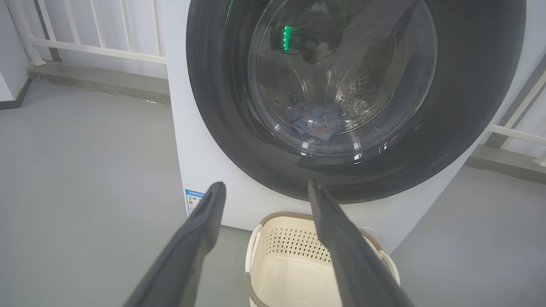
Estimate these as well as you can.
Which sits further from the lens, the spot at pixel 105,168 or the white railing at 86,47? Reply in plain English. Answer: As for the white railing at 86,47 and the spot at pixel 105,168, the farther away is the white railing at 86,47.
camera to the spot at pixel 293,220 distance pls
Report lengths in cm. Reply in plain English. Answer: The range from the camera to the spot at pixel 293,220 is 52.9 cm.
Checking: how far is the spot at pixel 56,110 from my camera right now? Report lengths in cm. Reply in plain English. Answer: The distance between the lens and the spot at pixel 56,110 is 101.8 cm.
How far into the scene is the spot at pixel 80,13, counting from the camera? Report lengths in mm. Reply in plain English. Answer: In this image, the depth of the spot at pixel 80,13 is roughly 1065 mm.
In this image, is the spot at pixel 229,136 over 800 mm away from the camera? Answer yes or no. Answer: No.
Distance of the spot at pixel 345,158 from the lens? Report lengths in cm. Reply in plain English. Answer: The spot at pixel 345,158 is at a depth of 41.4 cm.
